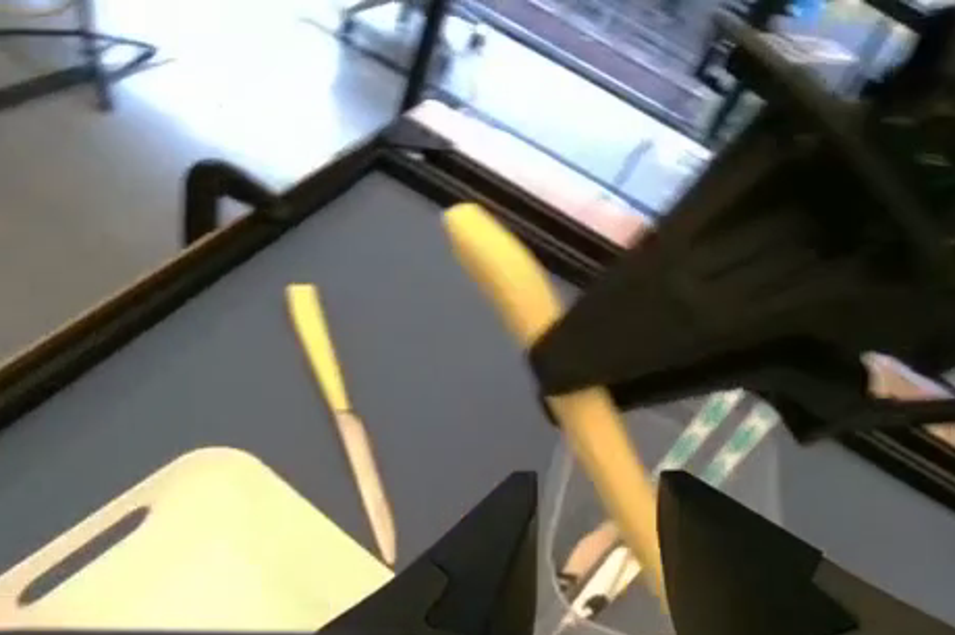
How far do I shift left or right to line up with the pale yellow handle at pixel (x=304, y=297) (inches)? Tell me briefly. Answer: 6.9 in left, roughly.
